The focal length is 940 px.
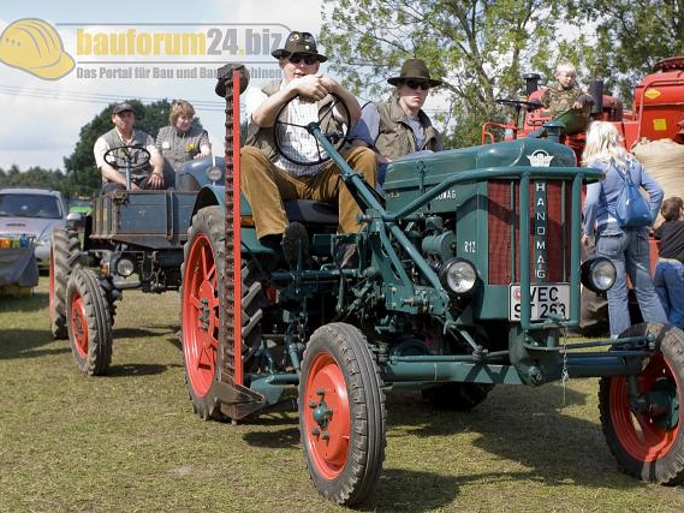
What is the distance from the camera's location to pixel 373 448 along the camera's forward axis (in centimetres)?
366

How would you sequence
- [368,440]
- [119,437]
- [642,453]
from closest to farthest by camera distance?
[368,440] < [642,453] < [119,437]

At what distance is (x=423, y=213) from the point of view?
14.5 feet

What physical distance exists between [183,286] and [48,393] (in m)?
1.30

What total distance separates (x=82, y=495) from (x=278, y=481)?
853 millimetres

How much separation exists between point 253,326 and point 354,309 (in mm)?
546

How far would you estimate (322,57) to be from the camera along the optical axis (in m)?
5.23

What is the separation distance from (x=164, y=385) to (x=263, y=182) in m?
2.39

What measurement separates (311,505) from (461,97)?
19.3m

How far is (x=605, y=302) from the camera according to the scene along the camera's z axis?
862 cm

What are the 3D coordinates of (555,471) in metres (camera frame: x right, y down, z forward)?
(1.03, 1.03, 4.49)

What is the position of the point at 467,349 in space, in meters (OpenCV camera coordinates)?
(0.57, 0.42, 4.29)

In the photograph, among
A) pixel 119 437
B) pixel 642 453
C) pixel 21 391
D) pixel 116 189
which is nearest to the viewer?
pixel 642 453

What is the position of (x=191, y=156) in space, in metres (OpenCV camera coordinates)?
(-1.46, -0.97, 9.10)

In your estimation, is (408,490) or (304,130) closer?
(408,490)

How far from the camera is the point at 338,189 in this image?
515cm

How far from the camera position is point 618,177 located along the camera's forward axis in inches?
265

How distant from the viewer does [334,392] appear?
13.0 ft

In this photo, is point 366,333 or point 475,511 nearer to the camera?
point 475,511

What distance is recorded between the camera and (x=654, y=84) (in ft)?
29.2

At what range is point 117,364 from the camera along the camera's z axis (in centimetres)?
763

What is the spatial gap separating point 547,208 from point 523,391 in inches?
115

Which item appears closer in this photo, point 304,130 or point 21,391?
point 304,130
